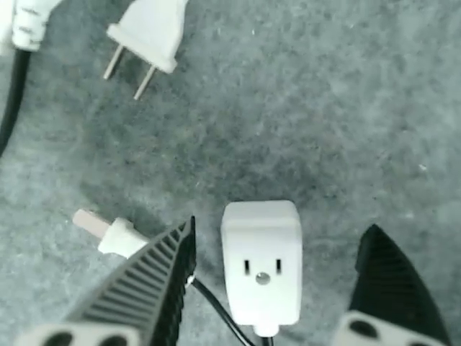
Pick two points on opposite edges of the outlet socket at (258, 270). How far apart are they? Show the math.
Physical size: about 2.8 cm
Edges: (224, 272), (302, 269)
Size in the image = sqrt((302 - 224)^2 + (272 - 269)^2) = 78 px
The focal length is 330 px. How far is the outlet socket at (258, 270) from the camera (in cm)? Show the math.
Distance from the camera = focal length * physical size / size in the image = 330 * 2.8 / 78 = 11.8 cm
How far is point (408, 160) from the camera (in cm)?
12.1
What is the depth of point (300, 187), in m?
0.128
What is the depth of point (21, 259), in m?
0.157
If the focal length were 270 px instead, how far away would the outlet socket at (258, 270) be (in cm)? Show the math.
Distance from the camera = focal length * physical size / size in the image = 270 * 2.8 / 78 = 9.7 cm
